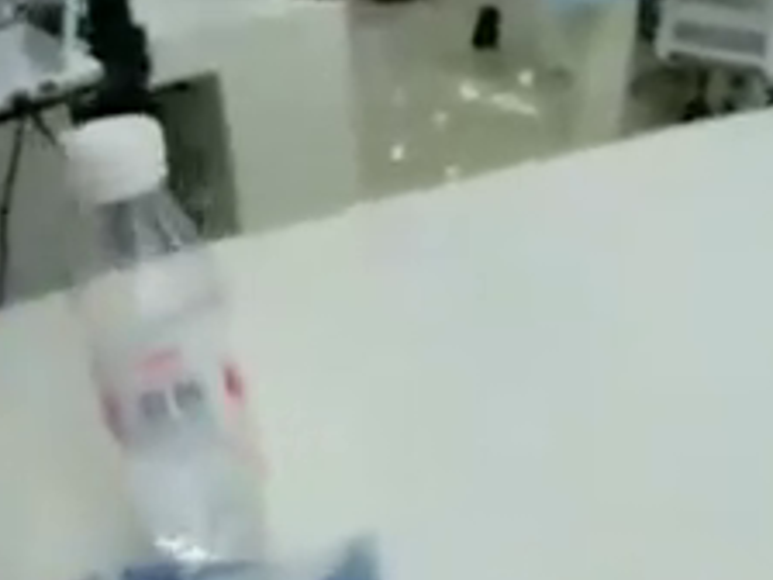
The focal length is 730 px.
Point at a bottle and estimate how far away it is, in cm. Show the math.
Position in the image: (150, 295)
Edge pixels: (90, 359), (225, 328)
Apparent size = √((225 - 90)² + (359 - 328)²) = 139 px
Physical size ≈ 4.8 cm
Depth = focal length · physical size / apparent size = 730 · 4.8 / 139 = 25.2 cm
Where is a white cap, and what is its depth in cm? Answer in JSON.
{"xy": [122, 163], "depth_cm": 21.9}
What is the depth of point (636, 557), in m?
0.272
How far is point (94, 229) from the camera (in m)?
0.225
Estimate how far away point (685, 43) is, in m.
2.452
